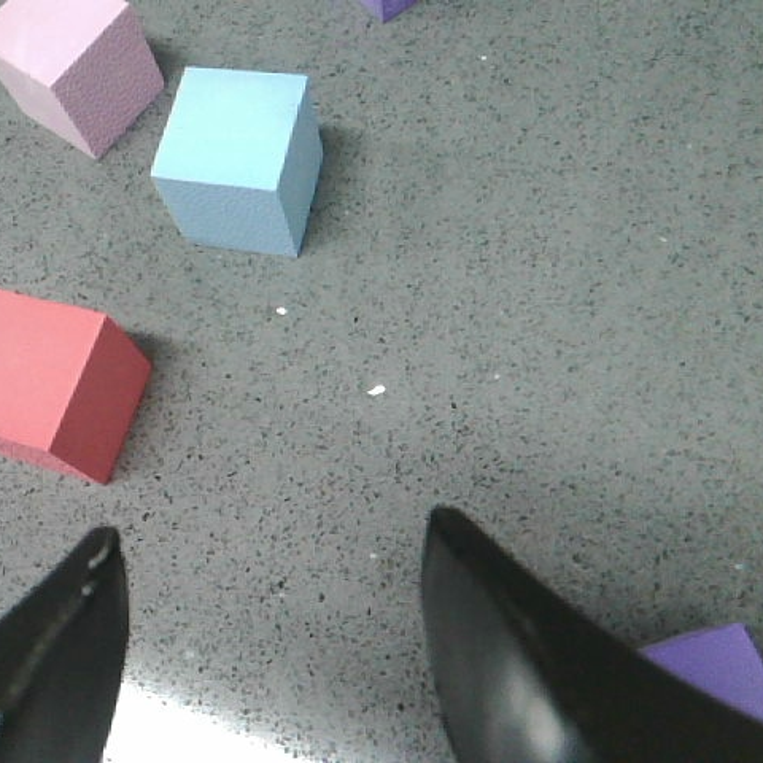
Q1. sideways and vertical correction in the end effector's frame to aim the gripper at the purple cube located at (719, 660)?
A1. Right: 13.3 centimetres / down: 9.7 centimetres.

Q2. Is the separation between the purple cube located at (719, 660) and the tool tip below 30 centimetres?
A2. Yes.

